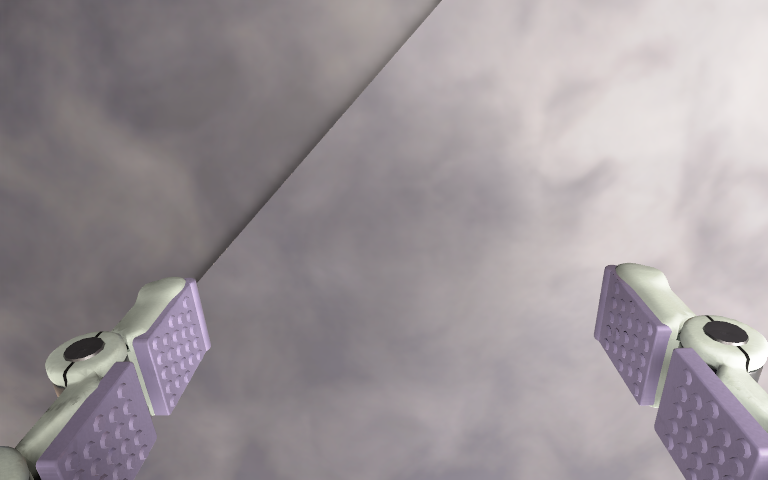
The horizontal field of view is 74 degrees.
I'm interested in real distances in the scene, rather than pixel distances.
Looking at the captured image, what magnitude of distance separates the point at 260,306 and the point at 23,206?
9.2cm

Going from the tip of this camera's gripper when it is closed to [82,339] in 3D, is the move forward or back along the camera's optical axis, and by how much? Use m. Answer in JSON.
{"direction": "back", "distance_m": 0.029}

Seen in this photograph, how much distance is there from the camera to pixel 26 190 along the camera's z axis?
18.3cm

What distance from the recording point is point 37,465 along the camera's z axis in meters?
0.082

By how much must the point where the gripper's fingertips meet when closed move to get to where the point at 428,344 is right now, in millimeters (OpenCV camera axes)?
(13, 23, 58)

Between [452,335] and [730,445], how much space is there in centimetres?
11.5

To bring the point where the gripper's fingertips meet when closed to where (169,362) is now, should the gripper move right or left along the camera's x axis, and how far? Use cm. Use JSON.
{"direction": "left", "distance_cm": 5.4}

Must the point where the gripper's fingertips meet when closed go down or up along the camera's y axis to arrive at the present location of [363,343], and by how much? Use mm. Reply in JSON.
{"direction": "down", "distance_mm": 22}

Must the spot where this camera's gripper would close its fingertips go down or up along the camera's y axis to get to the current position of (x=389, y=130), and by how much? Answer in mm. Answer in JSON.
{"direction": "up", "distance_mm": 54}

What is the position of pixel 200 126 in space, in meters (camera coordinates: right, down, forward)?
(-0.062, -0.038, 0.173)

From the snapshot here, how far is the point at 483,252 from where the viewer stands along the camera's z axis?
183 mm

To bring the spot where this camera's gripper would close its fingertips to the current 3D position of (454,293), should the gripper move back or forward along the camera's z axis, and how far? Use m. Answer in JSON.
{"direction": "forward", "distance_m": 0.050}

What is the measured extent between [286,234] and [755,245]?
0.165 meters

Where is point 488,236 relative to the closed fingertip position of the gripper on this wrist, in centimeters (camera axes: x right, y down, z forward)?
(3.3, -1.9, 4.2)

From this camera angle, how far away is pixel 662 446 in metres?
0.212

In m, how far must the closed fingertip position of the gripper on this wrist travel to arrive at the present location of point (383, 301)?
0.052

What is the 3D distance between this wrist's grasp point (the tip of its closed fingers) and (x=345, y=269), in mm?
51

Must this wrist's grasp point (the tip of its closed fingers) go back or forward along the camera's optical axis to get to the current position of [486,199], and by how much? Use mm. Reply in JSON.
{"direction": "forward", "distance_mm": 37}

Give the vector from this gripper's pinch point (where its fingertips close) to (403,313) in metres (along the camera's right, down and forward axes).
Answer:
(0.003, 0.010, 0.053)

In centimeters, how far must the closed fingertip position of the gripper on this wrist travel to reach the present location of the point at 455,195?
5.3
